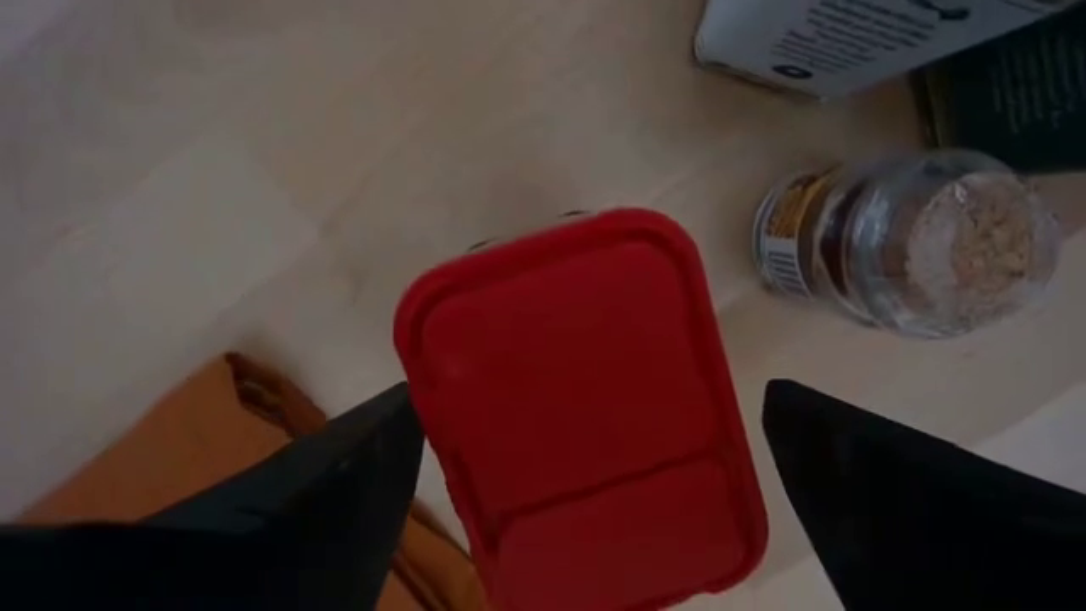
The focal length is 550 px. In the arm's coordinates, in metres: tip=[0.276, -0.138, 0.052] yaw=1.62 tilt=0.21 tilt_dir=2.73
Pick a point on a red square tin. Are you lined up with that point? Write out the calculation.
Red square tin: at (579, 408)
Going straight down, the gripper lands at: (597, 406)
Error right in the image ~ -0.007 m
Error up in the image ~ 0.009 m
Image right, in the arm's axes = (cos(yaw), sin(yaw)) = (cos(1.62), sin(1.62)) = (-0.049, 0.999)
Image up, in the arm's axes = (-sin(yaw), cos(yaw)) = (-0.999, -0.049)
Move = error right * image right + error up * image up = -0.007 * (-0.049, 0.999) + 0.009 * (-0.999, -0.049) = (-0.009, -0.007) m
Target = tip + move = (0.276, -0.138) + (-0.009, -0.007) = (0.267, -0.145) m
Distance to move = sqrt((-0.009)**2 + (-0.007)**2) = 0.011 m
Lined up (within 0.02 m)? 0.011 < 0.02, so yes
